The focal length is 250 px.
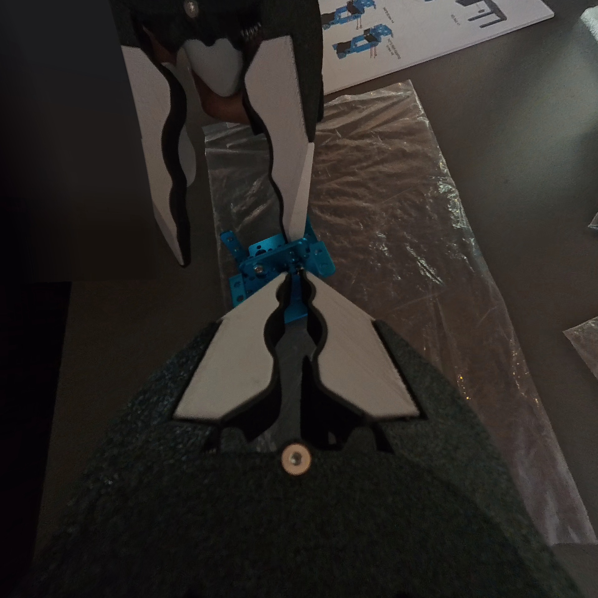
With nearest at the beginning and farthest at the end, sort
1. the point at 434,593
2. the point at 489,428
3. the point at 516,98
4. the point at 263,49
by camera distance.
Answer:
the point at 434,593 < the point at 263,49 < the point at 489,428 < the point at 516,98

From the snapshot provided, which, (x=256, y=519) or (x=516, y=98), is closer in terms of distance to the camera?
(x=256, y=519)

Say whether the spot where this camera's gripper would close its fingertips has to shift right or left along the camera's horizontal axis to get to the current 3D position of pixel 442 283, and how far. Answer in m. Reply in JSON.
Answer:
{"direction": "right", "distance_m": 0.094}

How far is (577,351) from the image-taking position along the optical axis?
146 millimetres

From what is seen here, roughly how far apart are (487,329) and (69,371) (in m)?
0.275

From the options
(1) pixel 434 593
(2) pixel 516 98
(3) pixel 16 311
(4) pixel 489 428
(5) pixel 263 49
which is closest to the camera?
(1) pixel 434 593

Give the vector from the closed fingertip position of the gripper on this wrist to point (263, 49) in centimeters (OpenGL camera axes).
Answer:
(-1.5, 9.4, 4.3)

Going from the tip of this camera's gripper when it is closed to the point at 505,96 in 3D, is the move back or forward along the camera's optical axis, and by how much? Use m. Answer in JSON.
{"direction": "forward", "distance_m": 0.042}

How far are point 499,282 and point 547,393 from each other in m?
0.068

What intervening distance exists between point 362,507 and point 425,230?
17.2 cm

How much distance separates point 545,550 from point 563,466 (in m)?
0.139

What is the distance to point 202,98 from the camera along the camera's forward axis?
0.156 meters

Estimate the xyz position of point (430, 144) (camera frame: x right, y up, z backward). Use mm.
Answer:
(100, 117, -190)

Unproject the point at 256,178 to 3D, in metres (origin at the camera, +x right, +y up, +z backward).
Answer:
(-0.033, 0.094, -0.197)

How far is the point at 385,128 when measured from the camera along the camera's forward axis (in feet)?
0.647

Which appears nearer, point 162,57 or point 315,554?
point 315,554

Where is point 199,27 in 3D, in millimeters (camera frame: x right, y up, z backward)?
(-44, 119, -110)

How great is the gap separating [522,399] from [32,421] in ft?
0.980

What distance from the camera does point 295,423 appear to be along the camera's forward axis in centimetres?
15.0

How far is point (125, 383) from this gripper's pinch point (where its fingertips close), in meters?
0.135

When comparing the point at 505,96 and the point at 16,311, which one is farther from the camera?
the point at 505,96

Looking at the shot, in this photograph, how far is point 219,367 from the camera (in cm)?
7.7

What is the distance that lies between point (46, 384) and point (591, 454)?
328 mm

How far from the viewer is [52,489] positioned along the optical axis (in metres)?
0.153

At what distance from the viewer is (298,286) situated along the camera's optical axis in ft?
0.453

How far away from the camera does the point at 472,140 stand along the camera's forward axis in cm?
18.8

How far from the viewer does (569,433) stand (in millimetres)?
136
